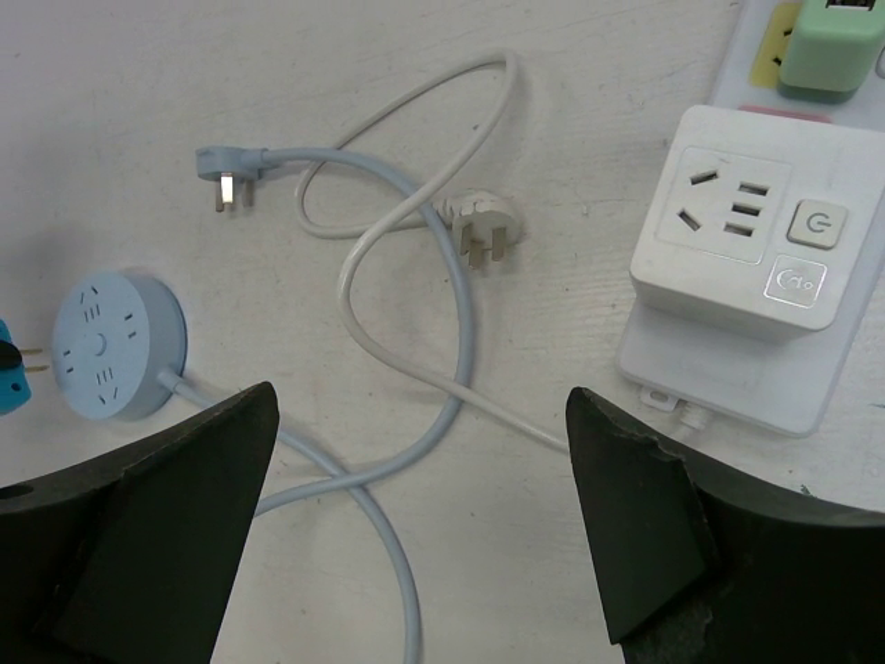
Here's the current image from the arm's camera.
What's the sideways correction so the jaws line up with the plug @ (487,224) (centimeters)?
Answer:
right 2.7
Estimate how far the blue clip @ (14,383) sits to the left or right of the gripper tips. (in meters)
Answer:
left 0.265
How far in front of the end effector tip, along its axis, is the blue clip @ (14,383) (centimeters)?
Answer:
10.9
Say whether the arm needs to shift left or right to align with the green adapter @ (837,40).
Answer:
right
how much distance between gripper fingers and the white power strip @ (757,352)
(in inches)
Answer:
5.5
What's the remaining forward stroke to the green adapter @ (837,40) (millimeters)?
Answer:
100
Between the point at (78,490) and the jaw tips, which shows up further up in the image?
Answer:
the jaw tips
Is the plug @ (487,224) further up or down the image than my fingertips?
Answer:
up
